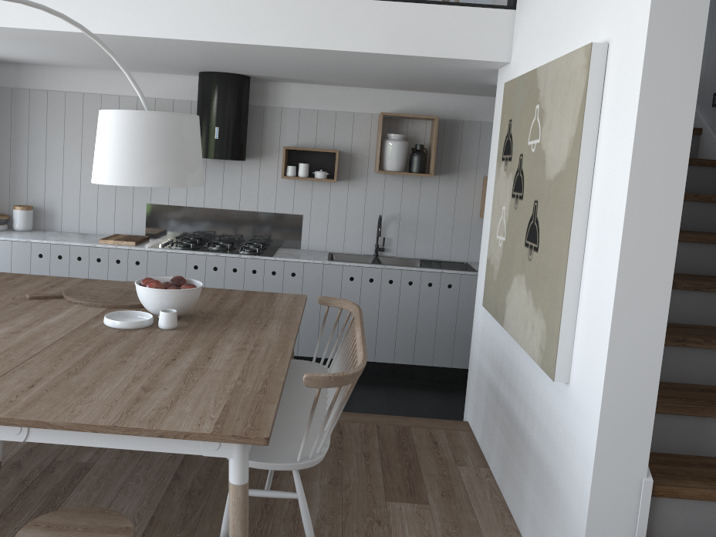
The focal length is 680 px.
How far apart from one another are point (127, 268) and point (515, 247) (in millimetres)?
3269

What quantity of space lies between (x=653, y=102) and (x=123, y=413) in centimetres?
187

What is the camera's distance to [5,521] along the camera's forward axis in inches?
109

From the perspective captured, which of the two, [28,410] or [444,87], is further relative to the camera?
[444,87]

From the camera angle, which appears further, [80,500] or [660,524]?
[80,500]

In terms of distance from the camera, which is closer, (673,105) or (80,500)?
(673,105)

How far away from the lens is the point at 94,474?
126 inches

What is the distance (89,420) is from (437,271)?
3.66 metres

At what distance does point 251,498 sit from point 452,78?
3.01 m

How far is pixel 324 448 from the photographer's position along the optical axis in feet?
8.60

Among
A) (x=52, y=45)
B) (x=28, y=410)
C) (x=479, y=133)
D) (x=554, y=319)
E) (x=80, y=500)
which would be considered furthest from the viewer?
(x=479, y=133)

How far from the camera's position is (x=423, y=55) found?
12.4 feet

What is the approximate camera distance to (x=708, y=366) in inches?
112

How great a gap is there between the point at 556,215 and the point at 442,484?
1.53 metres

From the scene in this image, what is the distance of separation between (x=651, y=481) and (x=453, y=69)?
273 centimetres

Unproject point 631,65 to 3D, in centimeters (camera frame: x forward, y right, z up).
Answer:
(217, 86, 65)

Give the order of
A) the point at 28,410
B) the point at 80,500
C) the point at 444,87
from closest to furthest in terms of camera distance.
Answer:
the point at 28,410
the point at 80,500
the point at 444,87

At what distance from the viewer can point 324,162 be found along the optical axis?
5732 mm

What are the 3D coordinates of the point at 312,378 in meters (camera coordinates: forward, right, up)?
(2.36, -0.16, -0.38)

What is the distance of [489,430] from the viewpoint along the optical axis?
3728mm

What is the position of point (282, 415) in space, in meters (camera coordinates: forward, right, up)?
(2.91, -0.32, -0.62)

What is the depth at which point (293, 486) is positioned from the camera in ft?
10.7

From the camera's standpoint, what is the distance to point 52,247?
523 centimetres
